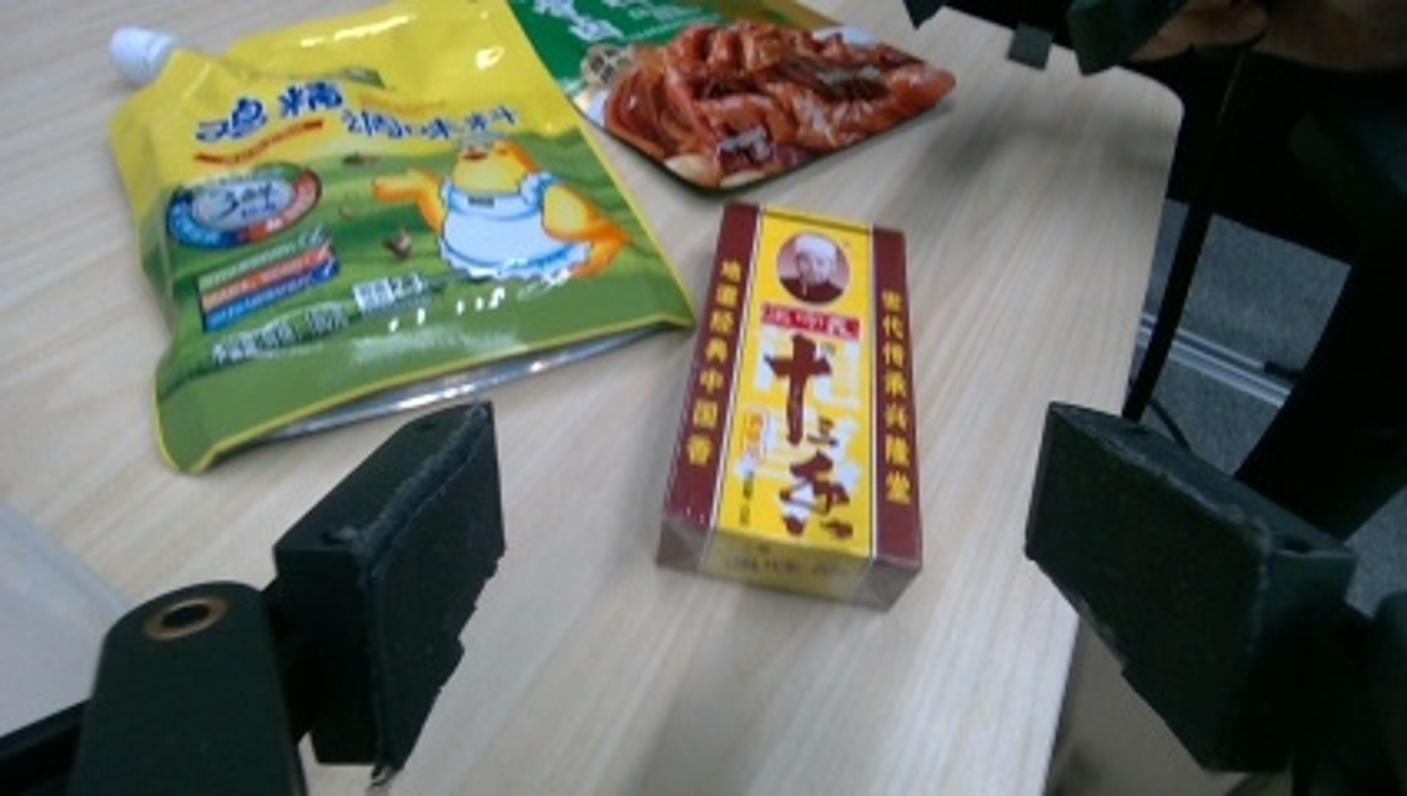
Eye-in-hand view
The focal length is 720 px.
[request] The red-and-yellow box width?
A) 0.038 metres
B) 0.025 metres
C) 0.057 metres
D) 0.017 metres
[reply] C
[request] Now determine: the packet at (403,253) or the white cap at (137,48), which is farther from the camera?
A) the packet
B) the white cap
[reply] B
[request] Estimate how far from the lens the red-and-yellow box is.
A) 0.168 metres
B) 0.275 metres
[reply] A
